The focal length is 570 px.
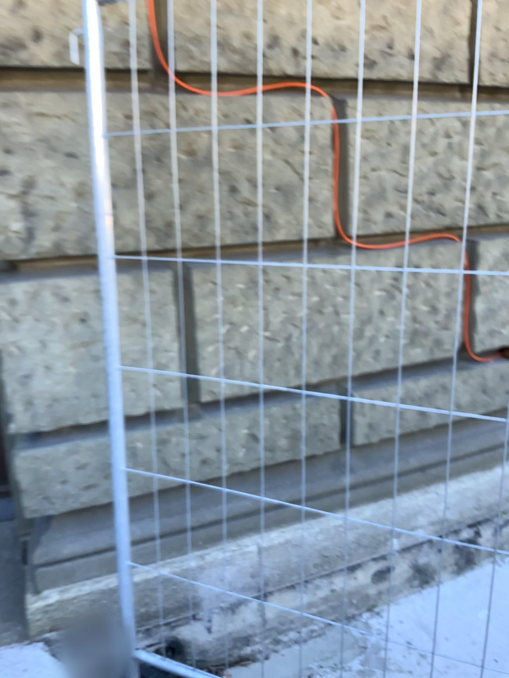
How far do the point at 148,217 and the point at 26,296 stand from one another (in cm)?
42

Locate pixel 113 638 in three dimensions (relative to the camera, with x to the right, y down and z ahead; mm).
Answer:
(-465, 990, 1875)

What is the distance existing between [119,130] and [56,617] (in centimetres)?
152

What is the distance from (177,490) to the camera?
77.9 inches

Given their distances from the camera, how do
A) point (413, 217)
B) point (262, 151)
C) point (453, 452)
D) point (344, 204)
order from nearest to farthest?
point (262, 151) → point (344, 204) → point (413, 217) → point (453, 452)

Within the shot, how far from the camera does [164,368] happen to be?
1792 mm

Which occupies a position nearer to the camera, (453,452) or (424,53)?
(424,53)

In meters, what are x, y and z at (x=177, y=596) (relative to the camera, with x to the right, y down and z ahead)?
(-0.27, 0.88, 1.95)

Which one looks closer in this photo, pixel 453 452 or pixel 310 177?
pixel 310 177

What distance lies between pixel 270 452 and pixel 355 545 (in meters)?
0.50

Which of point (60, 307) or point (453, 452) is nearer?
point (60, 307)

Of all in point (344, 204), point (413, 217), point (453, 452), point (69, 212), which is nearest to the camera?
point (69, 212)

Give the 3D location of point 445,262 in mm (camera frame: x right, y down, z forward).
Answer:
(724, -286, 2180)

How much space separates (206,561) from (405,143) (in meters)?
1.60

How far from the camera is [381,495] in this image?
7.45 ft

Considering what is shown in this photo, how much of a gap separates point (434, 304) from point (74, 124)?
4.68ft

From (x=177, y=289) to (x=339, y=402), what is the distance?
0.77 m

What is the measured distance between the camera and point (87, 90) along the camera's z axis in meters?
1.40

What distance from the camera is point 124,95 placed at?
1651 millimetres

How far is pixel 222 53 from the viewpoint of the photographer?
170cm

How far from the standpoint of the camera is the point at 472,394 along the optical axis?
2377 mm

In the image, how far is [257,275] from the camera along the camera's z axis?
72.8 inches

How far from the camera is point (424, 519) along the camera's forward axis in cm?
232
